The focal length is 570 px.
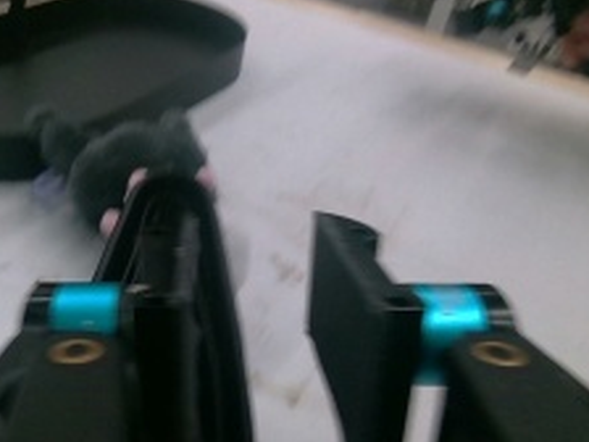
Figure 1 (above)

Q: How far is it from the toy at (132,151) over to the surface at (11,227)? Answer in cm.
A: ~7.6 cm
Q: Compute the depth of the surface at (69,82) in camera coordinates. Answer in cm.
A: ~39.4 cm
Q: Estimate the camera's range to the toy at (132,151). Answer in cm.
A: ~24.6 cm
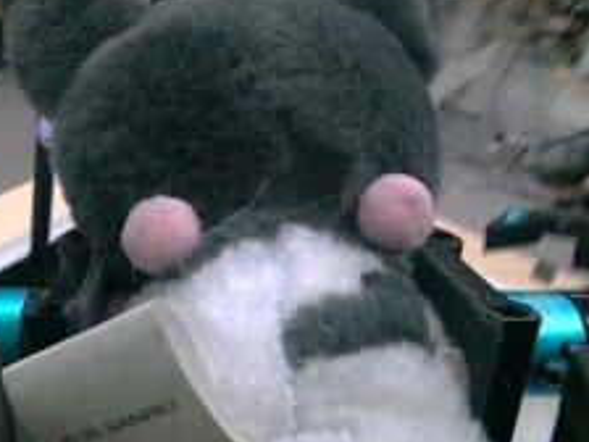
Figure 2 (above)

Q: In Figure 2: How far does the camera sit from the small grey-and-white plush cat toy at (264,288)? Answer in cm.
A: ~8.1 cm
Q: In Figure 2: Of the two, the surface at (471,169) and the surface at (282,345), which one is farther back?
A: The surface at (471,169)
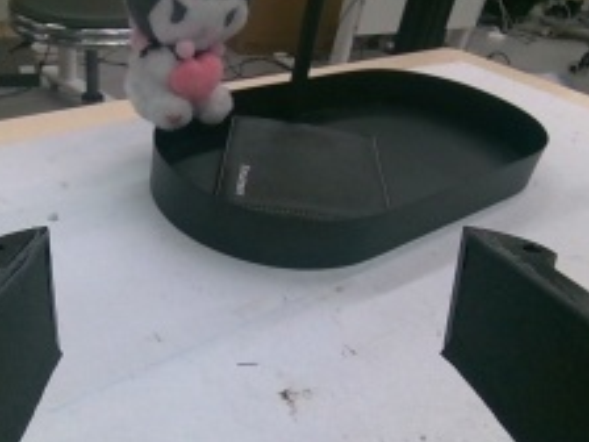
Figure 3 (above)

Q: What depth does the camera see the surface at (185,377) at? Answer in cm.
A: ~21.5 cm
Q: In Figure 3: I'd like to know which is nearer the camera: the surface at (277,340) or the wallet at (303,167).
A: The surface at (277,340)
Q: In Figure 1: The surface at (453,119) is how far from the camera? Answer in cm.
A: ~47.5 cm
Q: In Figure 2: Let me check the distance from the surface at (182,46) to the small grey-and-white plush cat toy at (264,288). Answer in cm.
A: ~3.7 cm
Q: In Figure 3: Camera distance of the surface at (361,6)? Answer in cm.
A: ~232.4 cm
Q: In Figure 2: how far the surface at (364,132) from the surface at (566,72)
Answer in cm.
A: ~448.9 cm
